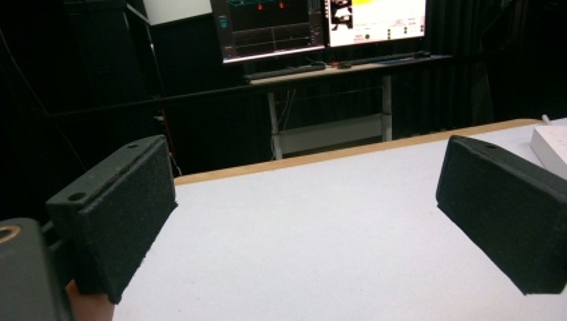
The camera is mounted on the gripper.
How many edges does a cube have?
Twelve
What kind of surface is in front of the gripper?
A flat white tabletop
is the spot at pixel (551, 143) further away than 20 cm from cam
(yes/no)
Yes.
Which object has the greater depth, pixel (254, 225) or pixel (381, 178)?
pixel (381, 178)
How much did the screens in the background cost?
The photo can't show what the screens cost, so I can't tell.
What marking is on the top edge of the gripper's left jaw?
Dark round holes
